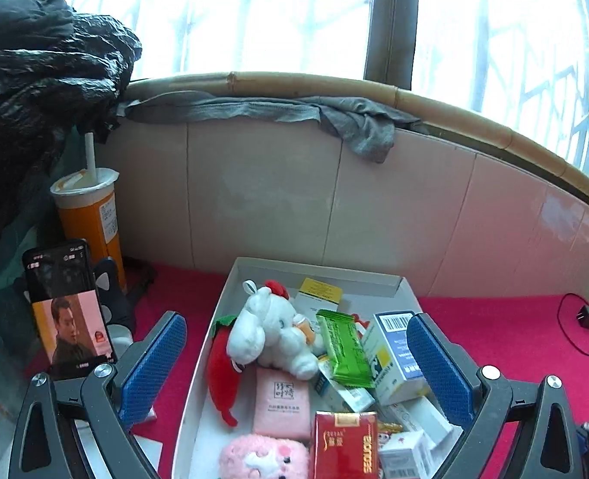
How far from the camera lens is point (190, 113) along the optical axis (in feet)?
0.935

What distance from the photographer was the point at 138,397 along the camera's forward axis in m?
0.062

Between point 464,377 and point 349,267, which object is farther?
point 349,267

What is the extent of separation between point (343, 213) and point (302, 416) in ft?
0.823

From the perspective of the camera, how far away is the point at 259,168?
32.6 cm

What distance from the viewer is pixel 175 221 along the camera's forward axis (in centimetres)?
36.3

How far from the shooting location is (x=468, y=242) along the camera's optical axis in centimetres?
36.4

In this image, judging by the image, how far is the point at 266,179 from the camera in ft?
1.089

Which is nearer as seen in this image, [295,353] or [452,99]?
[295,353]

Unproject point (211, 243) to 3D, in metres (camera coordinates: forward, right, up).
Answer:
(0.378, -0.121, -0.005)

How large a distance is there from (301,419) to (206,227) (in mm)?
278

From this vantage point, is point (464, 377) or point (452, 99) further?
point (452, 99)

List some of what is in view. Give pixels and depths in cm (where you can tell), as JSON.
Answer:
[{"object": "white plush toy", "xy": [265, 333], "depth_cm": 21.9}, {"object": "red cigarette pack", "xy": [343, 458], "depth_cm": 14.7}, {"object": "white cardboard box", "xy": [313, 269], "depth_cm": 37.5}, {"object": "green snack packet", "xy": [345, 348], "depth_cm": 24.2}, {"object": "black plastic bag", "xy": [19, 91]}, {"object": "propped phone", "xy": [68, 311]}]

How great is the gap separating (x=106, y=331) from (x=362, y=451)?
9.16 inches

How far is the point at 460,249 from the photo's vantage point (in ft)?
1.214

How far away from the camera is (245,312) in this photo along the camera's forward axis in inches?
8.71

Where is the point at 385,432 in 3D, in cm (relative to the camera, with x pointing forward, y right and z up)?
(17.7, 7.9, -16.7)

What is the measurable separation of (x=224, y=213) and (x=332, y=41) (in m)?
0.400
